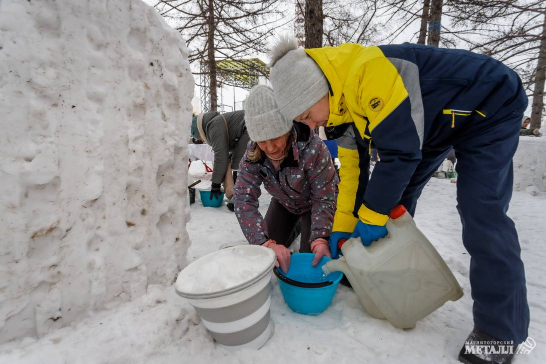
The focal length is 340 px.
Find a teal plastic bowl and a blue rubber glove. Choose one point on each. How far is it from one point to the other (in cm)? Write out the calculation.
Teal plastic bowl: pixel (307, 284), depth: about 120.5 cm
Blue rubber glove: pixel (368, 232), depth: about 112.1 cm
Offset across the image: about 27.8 cm
Depth offset = 120.5 - 112.1 = 8.4 cm
Distance = sqrt(offset across the image^2 + depth offset^2) = sqrt(27.8^2 + 8.4^2) = 29.0 cm
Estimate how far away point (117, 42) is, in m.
1.17
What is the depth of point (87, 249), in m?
1.11
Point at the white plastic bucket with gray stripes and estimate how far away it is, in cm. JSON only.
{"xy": [238, 305], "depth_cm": 100.8}
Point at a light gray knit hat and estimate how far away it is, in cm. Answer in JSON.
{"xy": [295, 77], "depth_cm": 107.3}
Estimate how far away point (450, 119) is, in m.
1.03
